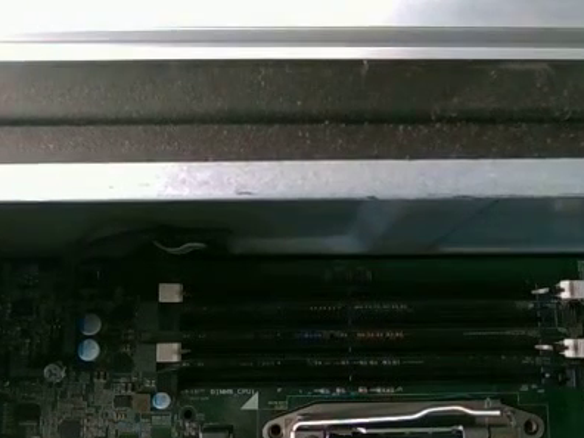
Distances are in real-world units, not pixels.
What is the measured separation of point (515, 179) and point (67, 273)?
19.0 centimetres

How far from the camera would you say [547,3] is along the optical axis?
0.852 ft

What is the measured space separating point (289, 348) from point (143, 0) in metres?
0.167

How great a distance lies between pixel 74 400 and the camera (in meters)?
0.216

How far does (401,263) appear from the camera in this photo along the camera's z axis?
0.221 metres

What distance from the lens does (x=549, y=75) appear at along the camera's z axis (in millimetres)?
75

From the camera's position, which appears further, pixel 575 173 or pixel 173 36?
pixel 173 36

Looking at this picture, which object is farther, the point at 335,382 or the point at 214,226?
the point at 335,382

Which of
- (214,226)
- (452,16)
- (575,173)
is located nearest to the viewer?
(575,173)

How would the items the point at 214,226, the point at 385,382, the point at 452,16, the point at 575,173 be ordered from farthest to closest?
the point at 452,16 > the point at 385,382 > the point at 214,226 > the point at 575,173

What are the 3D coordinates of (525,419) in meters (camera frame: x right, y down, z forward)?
(0.086, 0.074, 0.208)

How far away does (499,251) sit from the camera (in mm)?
209

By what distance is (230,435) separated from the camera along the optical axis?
0.690ft

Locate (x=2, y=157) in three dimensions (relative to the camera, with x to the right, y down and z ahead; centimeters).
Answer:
(-3.7, -0.8, 7.7)

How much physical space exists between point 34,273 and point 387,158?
18.6cm

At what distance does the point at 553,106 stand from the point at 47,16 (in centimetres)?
25.0

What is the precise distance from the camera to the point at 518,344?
0.211m

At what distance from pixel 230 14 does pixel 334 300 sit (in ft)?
0.448

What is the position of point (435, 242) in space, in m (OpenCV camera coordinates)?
(0.048, 0.008, 0.192)

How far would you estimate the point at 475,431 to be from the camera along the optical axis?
0.203 metres

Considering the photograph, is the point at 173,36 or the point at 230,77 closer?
the point at 230,77

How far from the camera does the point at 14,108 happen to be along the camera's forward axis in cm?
7.7
